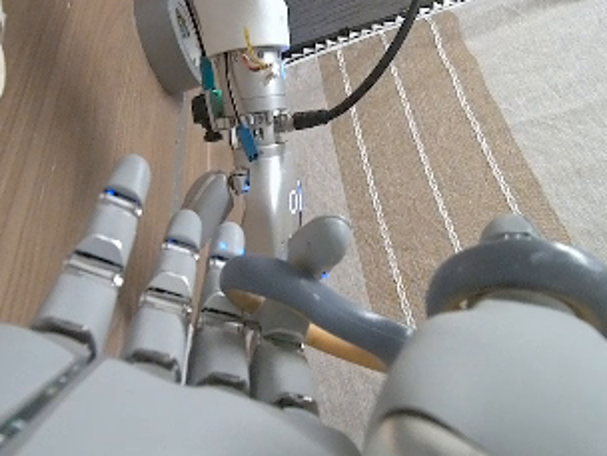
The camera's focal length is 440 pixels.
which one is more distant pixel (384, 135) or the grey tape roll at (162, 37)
Pixel (384, 135) is the more distant one.

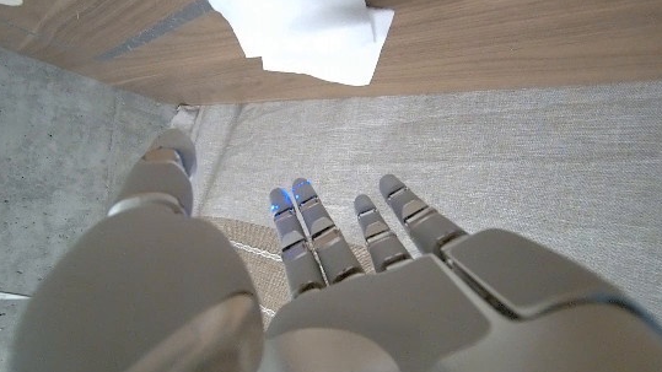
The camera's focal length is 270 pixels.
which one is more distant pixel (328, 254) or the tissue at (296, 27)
The tissue at (296, 27) is the more distant one.

